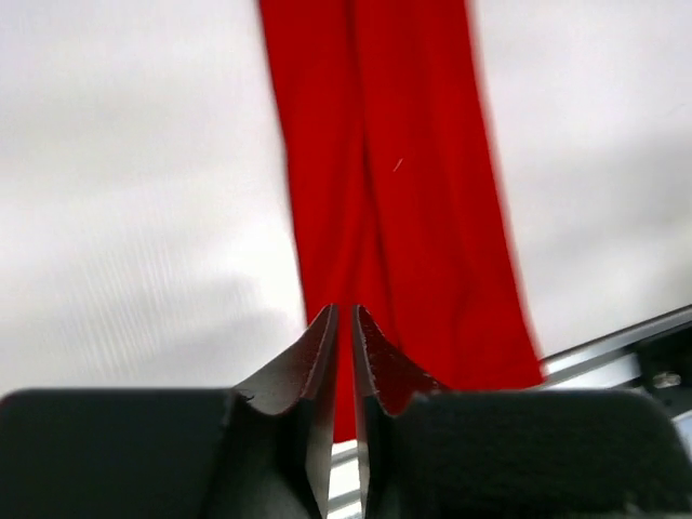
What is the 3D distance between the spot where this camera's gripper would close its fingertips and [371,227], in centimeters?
17.9

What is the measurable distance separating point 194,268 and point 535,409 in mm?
291

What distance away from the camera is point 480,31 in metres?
0.361

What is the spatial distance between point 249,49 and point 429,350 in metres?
0.263

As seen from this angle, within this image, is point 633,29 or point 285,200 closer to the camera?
point 285,200

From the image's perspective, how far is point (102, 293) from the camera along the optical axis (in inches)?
11.11

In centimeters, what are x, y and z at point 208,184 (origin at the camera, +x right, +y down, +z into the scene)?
(-10.0, -5.8, 30.1)

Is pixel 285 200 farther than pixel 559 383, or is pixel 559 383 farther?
pixel 559 383

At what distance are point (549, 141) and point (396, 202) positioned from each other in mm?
160

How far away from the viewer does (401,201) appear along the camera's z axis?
1.072 feet

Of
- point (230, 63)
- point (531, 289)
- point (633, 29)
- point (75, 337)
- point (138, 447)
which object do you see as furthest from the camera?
point (633, 29)

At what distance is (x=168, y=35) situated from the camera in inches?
11.86

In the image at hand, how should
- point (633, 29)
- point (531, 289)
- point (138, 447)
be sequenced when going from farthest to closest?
point (633, 29)
point (531, 289)
point (138, 447)

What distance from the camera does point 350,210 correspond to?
1.043ft

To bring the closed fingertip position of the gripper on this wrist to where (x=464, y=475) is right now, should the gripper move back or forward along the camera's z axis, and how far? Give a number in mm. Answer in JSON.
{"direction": "back", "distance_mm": 113}

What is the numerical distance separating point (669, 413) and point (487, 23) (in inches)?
16.17

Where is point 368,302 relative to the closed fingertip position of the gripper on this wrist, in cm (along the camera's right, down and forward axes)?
(1.6, 1.0, 16.9)

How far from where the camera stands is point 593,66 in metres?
0.389

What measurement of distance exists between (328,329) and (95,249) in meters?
0.231

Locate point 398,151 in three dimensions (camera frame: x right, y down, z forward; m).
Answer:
(0.039, -0.088, 0.328)

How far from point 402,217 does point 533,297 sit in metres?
0.134

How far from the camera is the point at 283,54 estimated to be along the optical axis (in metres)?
0.316

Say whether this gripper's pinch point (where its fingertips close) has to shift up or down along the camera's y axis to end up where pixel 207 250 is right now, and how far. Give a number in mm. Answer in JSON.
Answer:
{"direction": "up", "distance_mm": 28}

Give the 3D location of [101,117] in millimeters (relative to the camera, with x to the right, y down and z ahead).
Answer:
(-170, -102, 288)

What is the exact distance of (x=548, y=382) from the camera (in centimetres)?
35.1

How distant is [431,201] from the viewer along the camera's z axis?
0.334m
